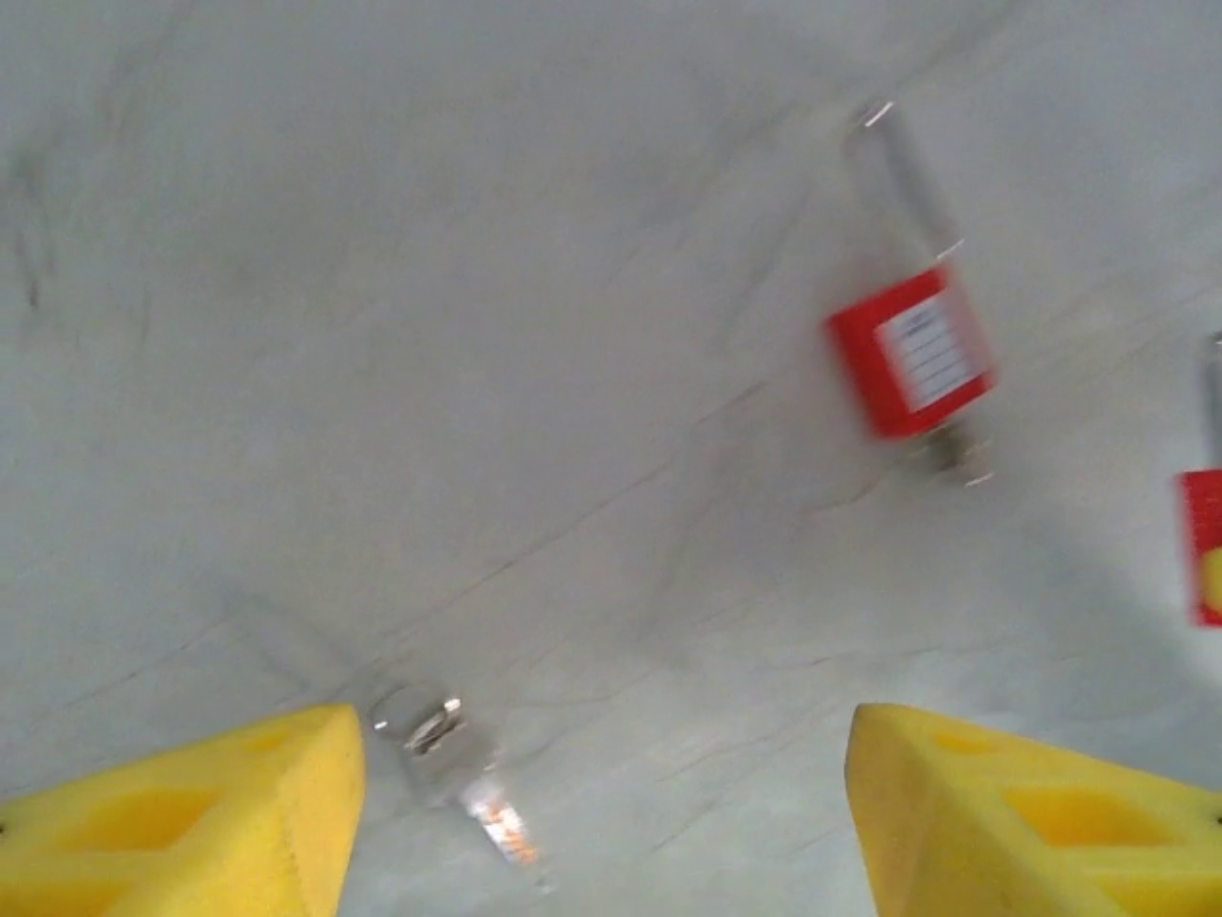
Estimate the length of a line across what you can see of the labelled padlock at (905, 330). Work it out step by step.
Actual size ≈ 12.3 cm
Edges: (853, 120), (938, 464)
Apparent size = √((938 − 853)² + (464 − 120)²) = 354 px
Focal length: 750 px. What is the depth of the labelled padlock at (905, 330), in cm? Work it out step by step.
Depth = focal length × actual size / apparent size = 750 × 12.3 / 354 = 26.1 cm
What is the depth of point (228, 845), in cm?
6.2
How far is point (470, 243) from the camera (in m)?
0.213
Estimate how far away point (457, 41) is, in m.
0.213
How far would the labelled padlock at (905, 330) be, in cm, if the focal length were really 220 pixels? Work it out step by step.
Depth = focal length × actual size / apparent size = 220 × 12.3 / 354 = 7.6 cm
